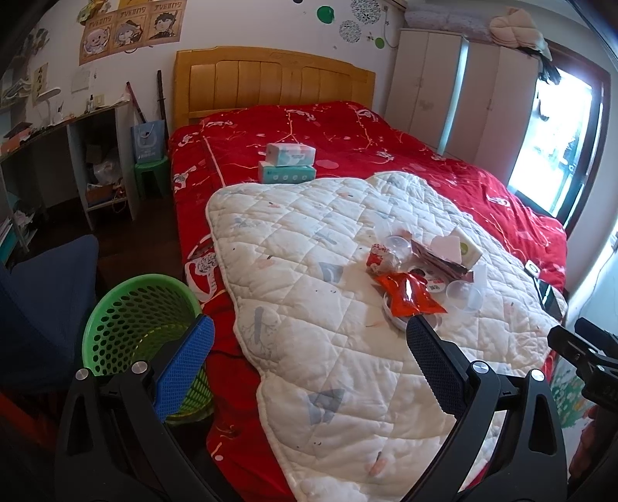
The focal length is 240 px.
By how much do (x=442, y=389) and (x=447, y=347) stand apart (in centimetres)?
1.7

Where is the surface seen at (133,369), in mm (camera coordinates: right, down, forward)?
(-62, 42, 58)

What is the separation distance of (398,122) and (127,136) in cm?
239.5

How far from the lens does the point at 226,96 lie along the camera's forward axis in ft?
4.503

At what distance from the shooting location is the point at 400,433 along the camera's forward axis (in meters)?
0.186

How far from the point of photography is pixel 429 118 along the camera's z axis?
5.911 feet

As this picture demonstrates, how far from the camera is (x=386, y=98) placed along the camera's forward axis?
82.65 inches

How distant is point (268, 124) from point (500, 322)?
1.407 meters

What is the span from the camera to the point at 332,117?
155.9 cm

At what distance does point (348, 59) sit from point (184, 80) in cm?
145.0

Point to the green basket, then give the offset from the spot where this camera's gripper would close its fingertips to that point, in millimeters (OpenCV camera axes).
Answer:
(131, 309), offset (-383, 94, 262)

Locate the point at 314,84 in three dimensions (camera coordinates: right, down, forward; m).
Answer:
(0.032, -1.363, 1.627)

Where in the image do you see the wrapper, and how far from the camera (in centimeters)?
(410, 294), 30.5 centimeters

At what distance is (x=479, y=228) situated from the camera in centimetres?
61.6

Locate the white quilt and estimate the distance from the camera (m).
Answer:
[309, 239], 0.415 m

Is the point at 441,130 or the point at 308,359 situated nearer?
the point at 308,359

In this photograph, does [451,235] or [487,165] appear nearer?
[451,235]

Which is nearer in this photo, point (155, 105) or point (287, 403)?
point (287, 403)

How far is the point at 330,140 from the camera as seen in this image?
1232 mm

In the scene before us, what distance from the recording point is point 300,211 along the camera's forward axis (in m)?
0.500
